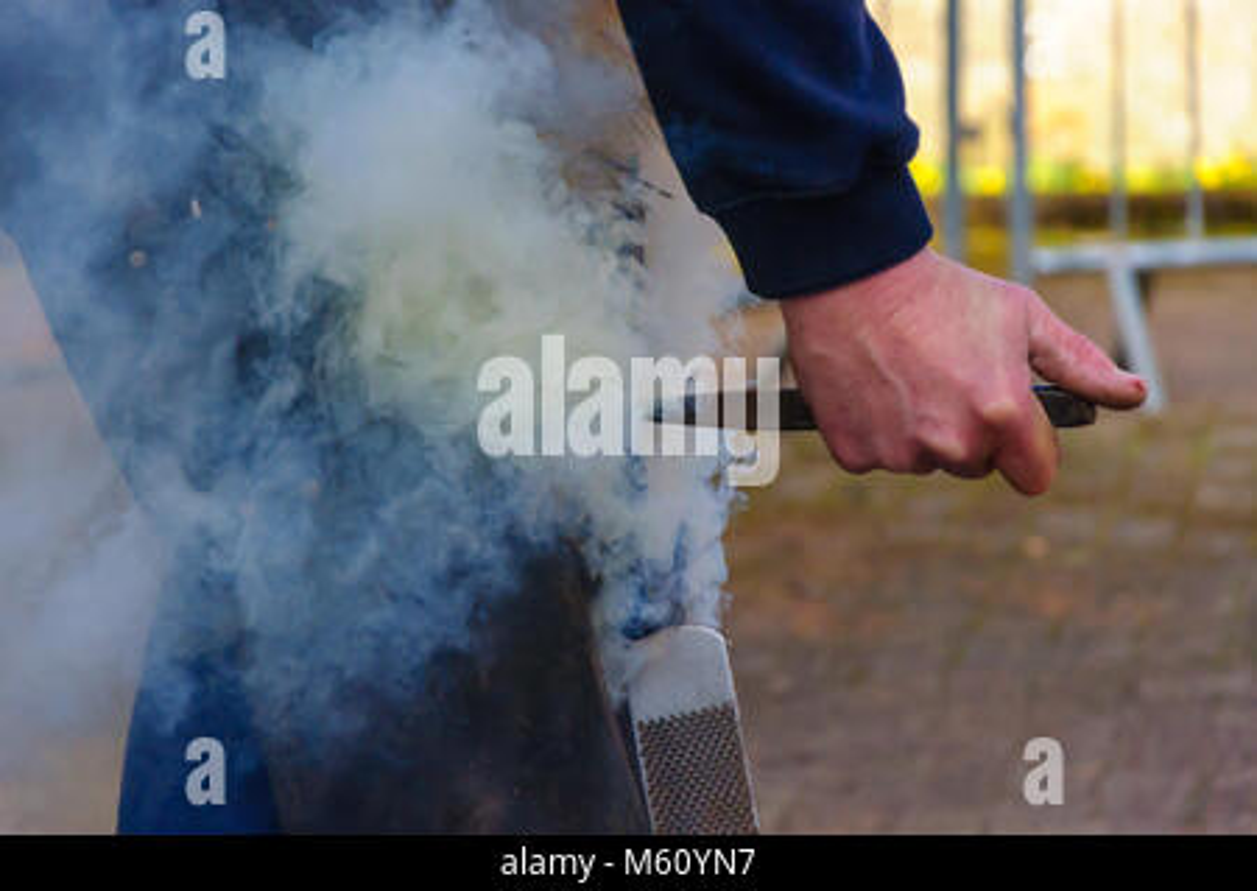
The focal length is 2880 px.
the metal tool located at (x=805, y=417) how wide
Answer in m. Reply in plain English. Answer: The metal tool located at (x=805, y=417) is approximately 0.02 metres in width.
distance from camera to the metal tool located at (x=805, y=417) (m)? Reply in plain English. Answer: The metal tool located at (x=805, y=417) has a depth from the camera of 1.37 metres.
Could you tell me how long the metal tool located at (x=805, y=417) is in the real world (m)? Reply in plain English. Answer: The object referred to as the metal tool located at (x=805, y=417) is roughly 0.20 metres long.
